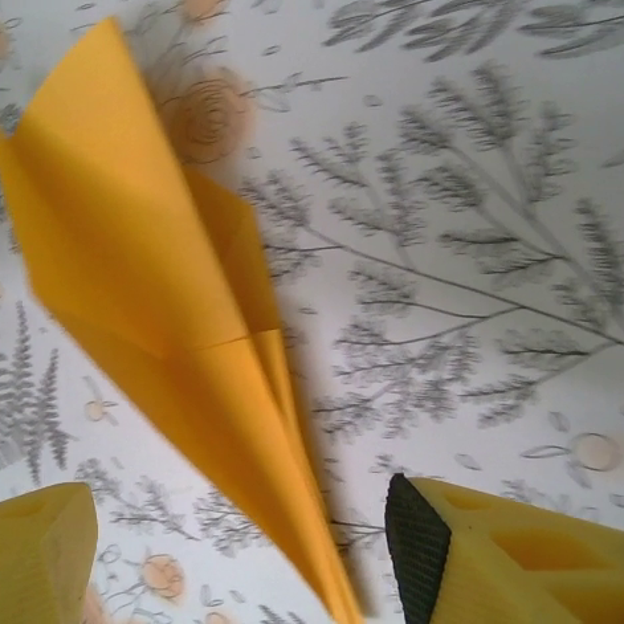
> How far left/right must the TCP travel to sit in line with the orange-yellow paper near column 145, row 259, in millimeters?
Should be 30 mm left.
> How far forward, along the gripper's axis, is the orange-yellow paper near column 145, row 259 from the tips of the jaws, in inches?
Around 3.3 in forward.
